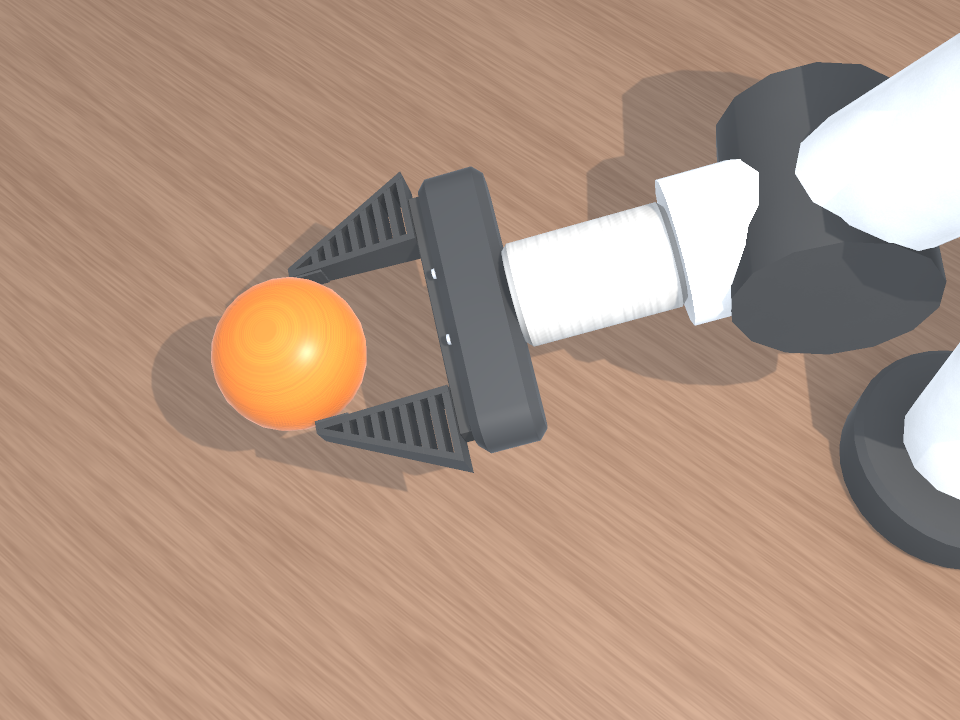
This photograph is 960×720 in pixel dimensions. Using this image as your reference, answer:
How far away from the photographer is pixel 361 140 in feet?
2.514

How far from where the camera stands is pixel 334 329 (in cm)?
53.7

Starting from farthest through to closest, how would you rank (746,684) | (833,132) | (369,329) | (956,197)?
(369,329) > (746,684) > (833,132) > (956,197)

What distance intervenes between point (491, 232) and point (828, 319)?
0.159 m

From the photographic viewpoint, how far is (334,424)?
0.543m

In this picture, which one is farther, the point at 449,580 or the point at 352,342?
the point at 449,580

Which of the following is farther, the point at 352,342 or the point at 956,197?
the point at 352,342

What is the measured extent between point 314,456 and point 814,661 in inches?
11.33

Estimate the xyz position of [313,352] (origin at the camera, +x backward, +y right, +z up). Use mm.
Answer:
(-529, -75, 3)

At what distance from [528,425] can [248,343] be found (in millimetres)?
132

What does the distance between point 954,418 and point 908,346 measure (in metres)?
0.135

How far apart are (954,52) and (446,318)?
24.2 cm

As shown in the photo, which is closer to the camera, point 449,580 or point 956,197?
point 956,197

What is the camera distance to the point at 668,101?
791mm

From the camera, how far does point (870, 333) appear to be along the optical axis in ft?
1.765

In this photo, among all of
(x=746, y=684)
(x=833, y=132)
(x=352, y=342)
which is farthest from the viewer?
(x=746, y=684)

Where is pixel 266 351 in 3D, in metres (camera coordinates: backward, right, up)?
(-0.527, -0.096, 0.004)

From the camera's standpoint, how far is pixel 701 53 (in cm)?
81.4

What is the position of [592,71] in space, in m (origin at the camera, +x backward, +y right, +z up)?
(-0.803, 0.077, 0.198)

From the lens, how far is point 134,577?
615 mm

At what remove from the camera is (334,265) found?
57.0 centimetres

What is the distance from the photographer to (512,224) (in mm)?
736

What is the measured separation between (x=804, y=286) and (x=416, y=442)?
0.186m
